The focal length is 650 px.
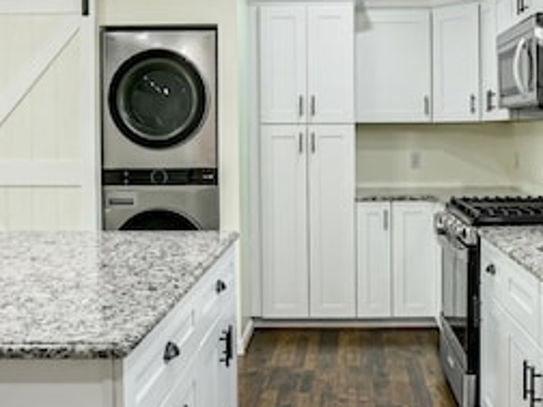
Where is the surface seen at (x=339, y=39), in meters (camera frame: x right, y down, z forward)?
(0.46, -1.08, 4.15)

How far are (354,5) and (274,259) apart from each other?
1.78 metres

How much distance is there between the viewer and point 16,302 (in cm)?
171

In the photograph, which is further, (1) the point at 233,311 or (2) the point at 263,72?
(2) the point at 263,72

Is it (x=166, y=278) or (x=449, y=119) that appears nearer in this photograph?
(x=166, y=278)

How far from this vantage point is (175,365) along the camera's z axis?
1827 millimetres

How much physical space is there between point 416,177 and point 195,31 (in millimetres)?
2000

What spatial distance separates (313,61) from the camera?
4199 millimetres

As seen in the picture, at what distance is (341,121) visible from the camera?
4.22m

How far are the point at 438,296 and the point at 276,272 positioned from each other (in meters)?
1.08

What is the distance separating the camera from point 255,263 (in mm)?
4392

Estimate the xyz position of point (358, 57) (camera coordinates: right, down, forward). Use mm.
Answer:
(629, -1046, 4467)

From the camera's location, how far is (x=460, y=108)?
171 inches

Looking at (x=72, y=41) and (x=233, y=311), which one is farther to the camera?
(x=72, y=41)

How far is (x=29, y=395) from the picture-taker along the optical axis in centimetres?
143

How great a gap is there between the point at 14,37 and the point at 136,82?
0.82 meters

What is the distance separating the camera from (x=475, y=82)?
13.9ft

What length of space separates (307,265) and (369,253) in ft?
1.40

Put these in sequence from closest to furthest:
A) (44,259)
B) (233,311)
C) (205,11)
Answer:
(44,259), (233,311), (205,11)

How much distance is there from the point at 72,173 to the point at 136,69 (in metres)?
0.75

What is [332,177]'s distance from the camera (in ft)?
14.0

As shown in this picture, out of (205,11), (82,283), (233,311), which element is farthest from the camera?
(205,11)

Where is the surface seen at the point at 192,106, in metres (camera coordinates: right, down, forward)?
(-0.45, -0.59, 3.92)
